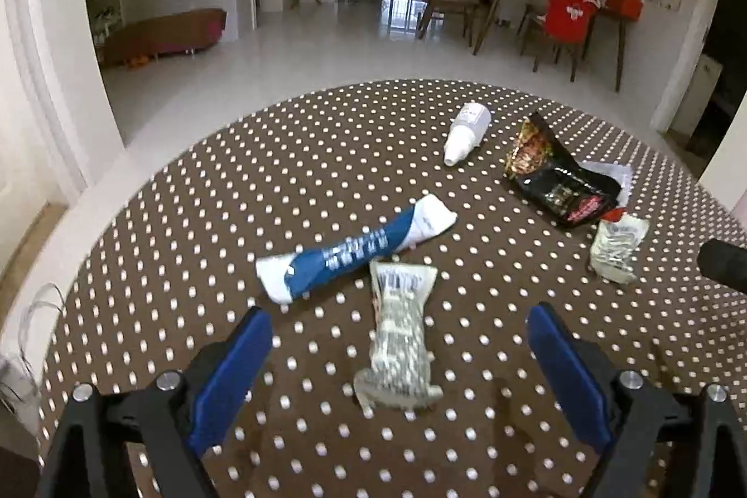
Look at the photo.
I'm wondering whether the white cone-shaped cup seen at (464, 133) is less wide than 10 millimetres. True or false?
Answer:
false
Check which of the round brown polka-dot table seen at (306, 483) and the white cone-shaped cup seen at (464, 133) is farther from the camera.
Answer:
white cone-shaped cup
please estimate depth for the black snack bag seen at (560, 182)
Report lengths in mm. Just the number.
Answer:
189
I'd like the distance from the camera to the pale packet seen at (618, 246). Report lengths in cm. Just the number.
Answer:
17.5
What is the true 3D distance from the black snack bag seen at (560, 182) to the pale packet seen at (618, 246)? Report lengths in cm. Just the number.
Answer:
5.4
